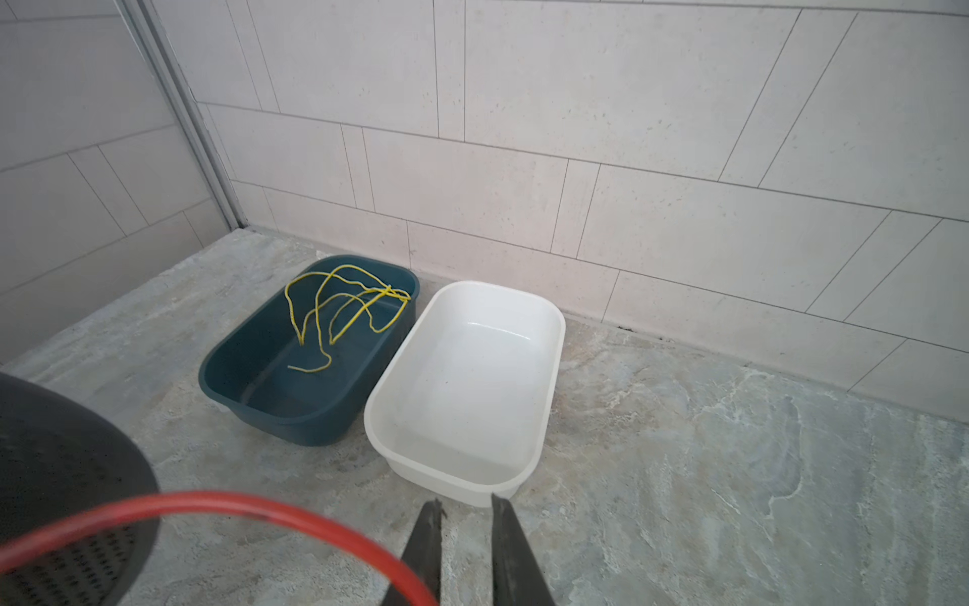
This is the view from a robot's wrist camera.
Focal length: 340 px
Q: in the gripper's frame, how should the end effector translate to align with the dark grey perforated spool at <72, 465>? left: 121 millimetres, up: 4 millimetres
how far ahead of the gripper tips is the dark grey perforated spool at <72, 465> along its axis 16 millimetres
